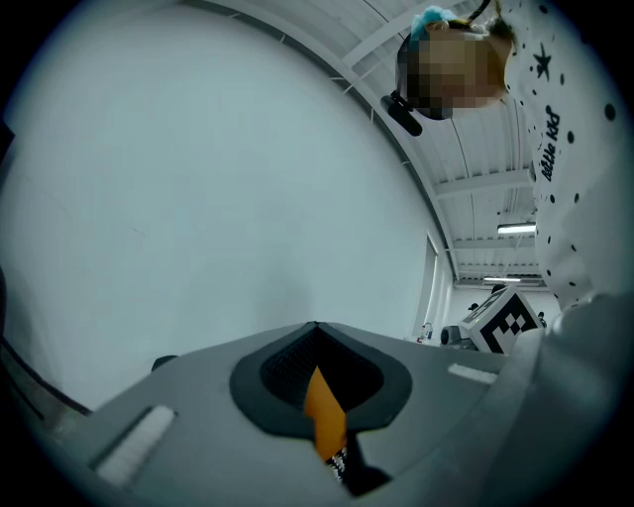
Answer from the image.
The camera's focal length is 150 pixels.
Q: Estimate depth: the spot at pixel (x=275, y=153). Roughly is fine.
A: ~22 inches
Q: How far off is the spot at pixel (x=201, y=345) from whoever took this picture? Roughly is fine.
A: ~15 inches
Q: Which one is more distant from the lens: the spot at pixel (x=340, y=156) or the spot at pixel (x=189, y=199)?
A: The spot at pixel (x=340, y=156)
Q: What depth would a depth sensor at the camera report for the spot at pixel (x=398, y=262)? Roughly is fine.
A: ~46 inches
